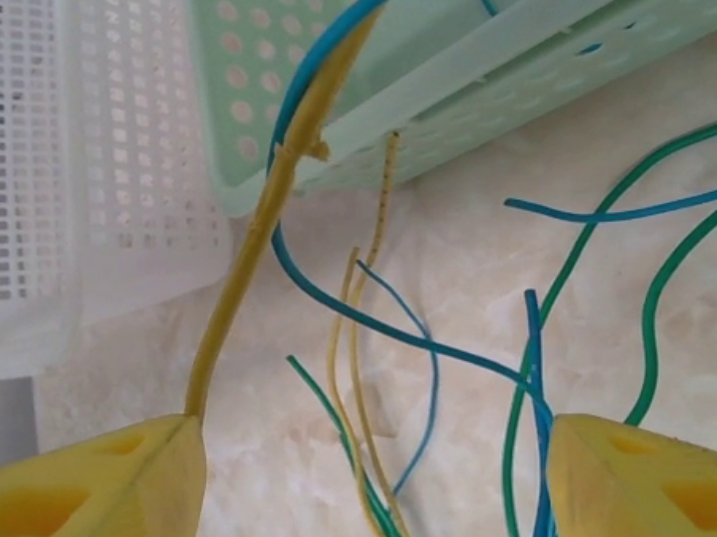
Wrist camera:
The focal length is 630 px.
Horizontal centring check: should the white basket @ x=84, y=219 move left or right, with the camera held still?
Right
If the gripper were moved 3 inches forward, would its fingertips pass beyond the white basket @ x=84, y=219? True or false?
False
